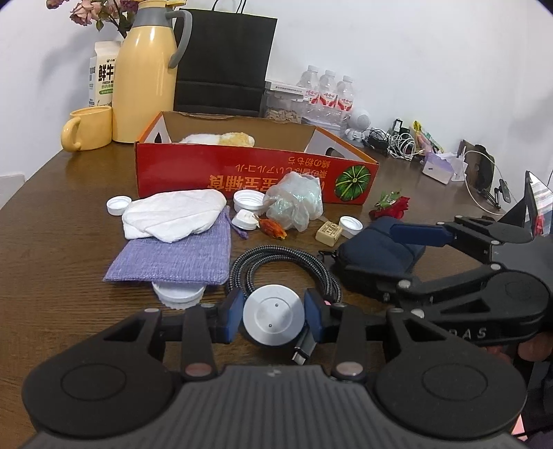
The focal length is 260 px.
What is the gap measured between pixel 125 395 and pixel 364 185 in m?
0.373

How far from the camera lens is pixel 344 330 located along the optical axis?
8.2 cm

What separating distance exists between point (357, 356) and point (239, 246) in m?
0.191

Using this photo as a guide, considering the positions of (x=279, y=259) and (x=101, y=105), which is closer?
(x=279, y=259)

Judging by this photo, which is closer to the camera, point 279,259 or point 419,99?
point 279,259

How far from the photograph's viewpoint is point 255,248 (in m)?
0.226

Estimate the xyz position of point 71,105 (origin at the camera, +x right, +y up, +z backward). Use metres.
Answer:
(-0.607, 0.373, -0.520)

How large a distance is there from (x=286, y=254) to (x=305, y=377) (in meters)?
0.177

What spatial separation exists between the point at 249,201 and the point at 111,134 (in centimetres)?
37.8

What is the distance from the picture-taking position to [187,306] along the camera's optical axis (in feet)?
0.560

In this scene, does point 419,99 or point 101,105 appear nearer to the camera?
point 101,105

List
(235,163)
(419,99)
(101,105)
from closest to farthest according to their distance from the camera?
(235,163) < (101,105) < (419,99)

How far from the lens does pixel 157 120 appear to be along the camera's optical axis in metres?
0.359

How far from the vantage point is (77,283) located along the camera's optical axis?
0.163 metres

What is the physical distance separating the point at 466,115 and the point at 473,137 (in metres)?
0.166

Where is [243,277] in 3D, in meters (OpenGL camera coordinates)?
(-0.026, -0.038, -0.205)

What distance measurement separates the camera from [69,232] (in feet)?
0.673

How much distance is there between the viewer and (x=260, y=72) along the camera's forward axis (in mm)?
558

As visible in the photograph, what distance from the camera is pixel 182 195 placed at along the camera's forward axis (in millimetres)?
265

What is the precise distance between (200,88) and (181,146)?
40.0 cm

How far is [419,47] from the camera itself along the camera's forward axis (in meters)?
0.691

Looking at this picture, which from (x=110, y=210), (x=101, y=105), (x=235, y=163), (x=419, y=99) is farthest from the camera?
(x=419, y=99)

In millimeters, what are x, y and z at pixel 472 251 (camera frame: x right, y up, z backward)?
(157, -16, -162)
